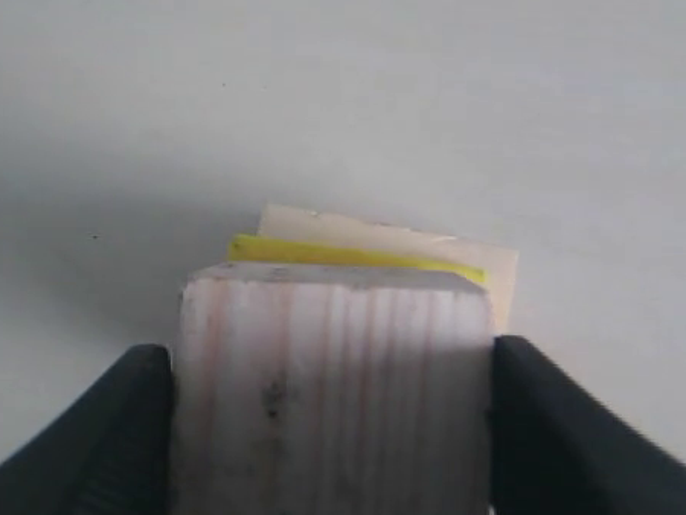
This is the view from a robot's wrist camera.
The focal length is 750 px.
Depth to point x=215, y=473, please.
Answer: It's about 4.2 inches away.
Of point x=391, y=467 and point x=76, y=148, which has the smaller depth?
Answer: Should be point x=391, y=467.
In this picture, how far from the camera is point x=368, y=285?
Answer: 4.3 inches or so.
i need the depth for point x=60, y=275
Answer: 13.1 inches or so.
